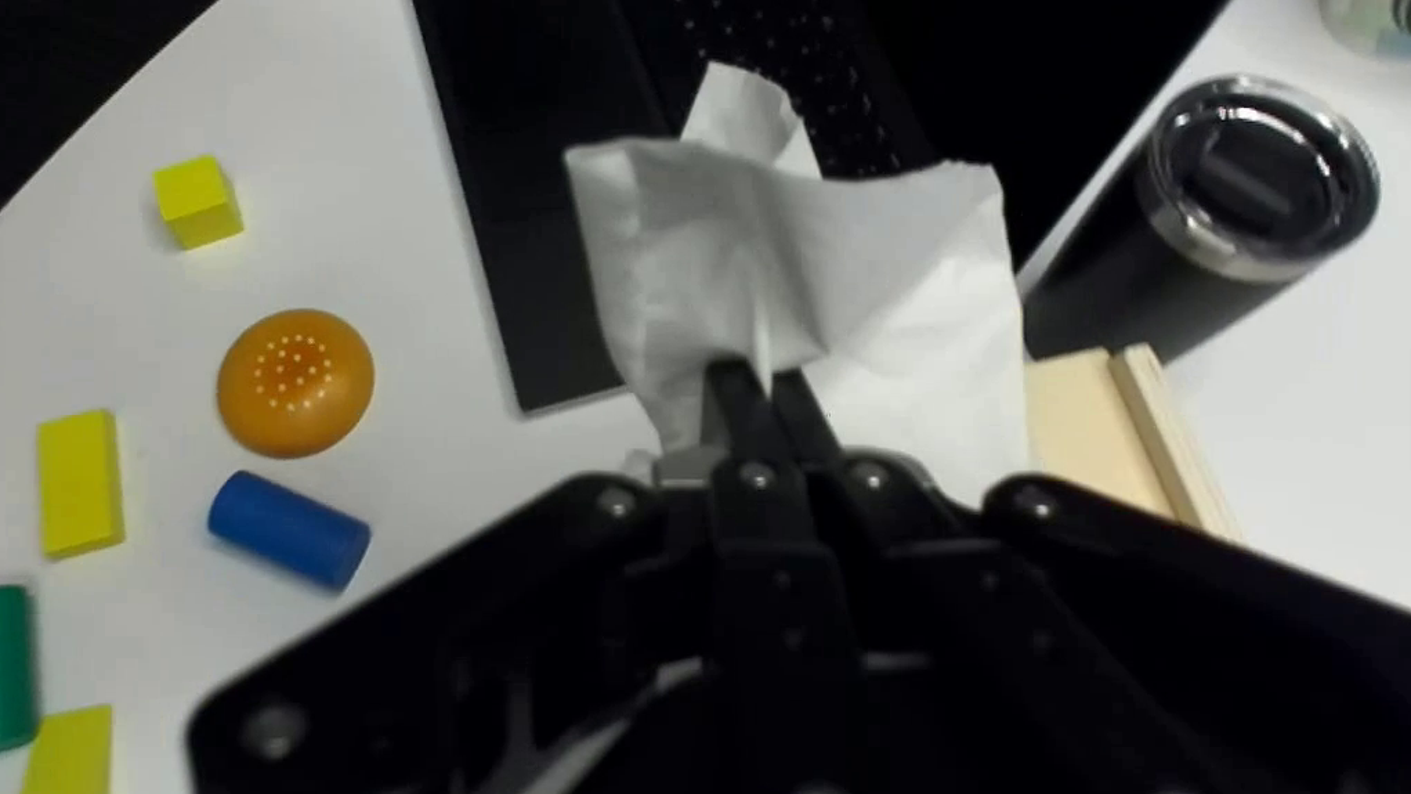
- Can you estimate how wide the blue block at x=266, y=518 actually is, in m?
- 0.029 meters
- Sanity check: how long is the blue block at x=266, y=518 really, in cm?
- 6.6 centimeters
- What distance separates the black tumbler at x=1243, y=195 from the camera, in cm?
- 36.5 centimeters
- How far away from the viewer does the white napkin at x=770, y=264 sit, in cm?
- 16.4 centimeters
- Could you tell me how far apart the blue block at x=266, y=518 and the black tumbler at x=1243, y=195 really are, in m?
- 0.395 meters
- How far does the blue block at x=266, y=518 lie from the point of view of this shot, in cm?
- 42.4 centimeters
